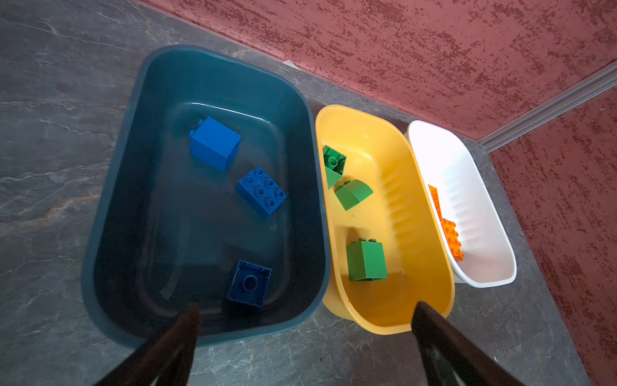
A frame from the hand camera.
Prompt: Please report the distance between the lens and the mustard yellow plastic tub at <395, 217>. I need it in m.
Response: 0.325 m.

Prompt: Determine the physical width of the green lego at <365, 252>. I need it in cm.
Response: 4.4 cm.

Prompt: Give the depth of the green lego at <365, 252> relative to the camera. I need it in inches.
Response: 9.8 in.

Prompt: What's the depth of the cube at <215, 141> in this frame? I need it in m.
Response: 0.222 m.

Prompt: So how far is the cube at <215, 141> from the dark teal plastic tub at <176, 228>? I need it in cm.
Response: 8.7 cm.

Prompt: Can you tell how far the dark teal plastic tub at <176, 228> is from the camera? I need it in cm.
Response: 20.4 cm.

